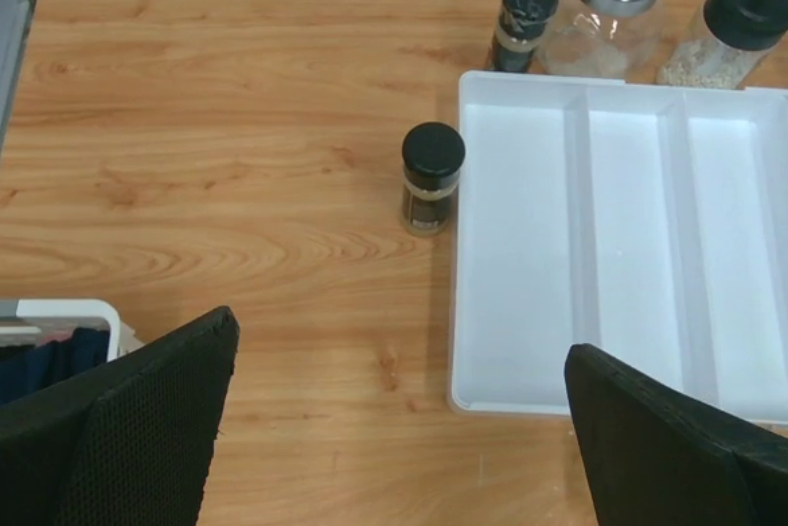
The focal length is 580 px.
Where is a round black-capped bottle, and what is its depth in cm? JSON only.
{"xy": [430, 144], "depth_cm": 37.3}
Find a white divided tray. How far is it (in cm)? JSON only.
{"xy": [701, 228], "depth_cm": 45.4}
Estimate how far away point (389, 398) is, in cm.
42.3
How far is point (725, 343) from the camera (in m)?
0.438
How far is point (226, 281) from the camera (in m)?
0.449
